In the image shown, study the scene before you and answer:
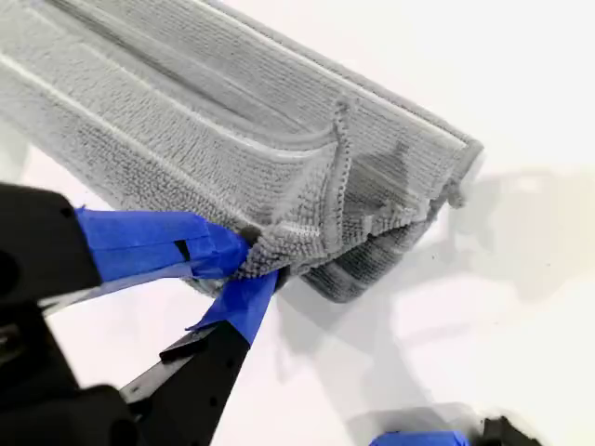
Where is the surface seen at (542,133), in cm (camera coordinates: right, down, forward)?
(9.1, -3.3, 15.8)

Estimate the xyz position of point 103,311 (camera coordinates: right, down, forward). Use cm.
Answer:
(-12.1, 5.5, 25.9)

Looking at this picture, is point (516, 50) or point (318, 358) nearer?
point (516, 50)

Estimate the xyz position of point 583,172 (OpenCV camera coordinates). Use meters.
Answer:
(0.105, -0.019, 0.157)

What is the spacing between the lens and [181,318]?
0.234 m

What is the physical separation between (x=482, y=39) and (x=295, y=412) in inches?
7.51

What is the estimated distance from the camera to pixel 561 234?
168 millimetres

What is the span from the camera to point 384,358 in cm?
19.8

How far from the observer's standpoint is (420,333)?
191mm

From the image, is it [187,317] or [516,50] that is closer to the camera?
[516,50]

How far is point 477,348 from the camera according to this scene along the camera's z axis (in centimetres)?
18.1

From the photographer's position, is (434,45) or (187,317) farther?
(187,317)

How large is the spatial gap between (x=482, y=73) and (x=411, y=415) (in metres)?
0.150

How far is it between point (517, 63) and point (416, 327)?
11.5cm

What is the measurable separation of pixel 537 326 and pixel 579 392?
2.9 cm

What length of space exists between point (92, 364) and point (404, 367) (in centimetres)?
20.0

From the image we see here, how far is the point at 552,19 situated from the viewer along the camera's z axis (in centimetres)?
14.4

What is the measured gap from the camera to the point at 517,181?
16.8 centimetres

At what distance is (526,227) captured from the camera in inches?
6.77

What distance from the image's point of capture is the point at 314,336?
211mm

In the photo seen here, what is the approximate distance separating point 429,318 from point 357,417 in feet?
0.204
